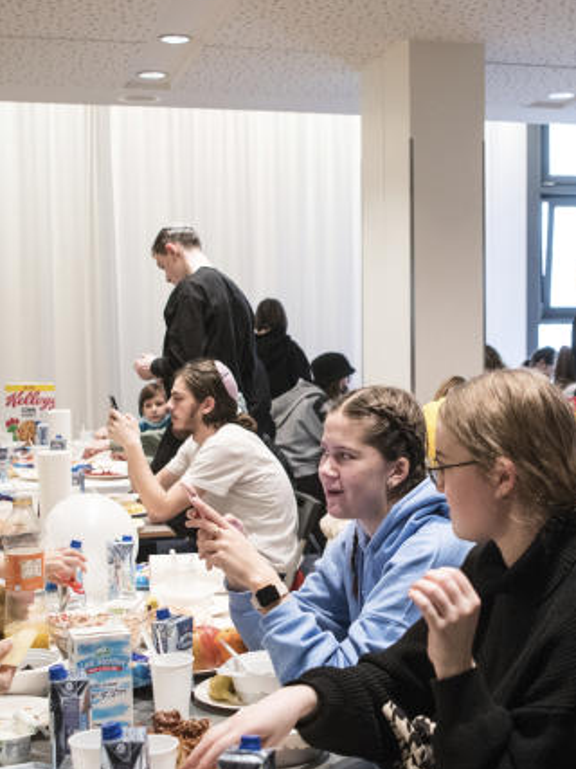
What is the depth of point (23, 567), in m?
2.631
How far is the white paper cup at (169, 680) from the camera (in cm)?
202.5
